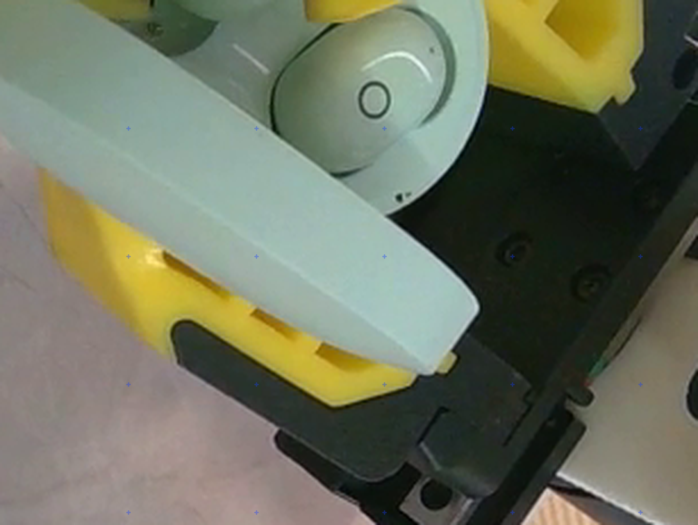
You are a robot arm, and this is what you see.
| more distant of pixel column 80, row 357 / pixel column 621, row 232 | Pixel column 80, row 357 |
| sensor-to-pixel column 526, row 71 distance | 128 mm |
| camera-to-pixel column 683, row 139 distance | 143 mm |
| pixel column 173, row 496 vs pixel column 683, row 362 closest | Pixel column 683, row 362 |
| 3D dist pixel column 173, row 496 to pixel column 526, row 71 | 422 mm |
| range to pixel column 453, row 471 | 131 mm |
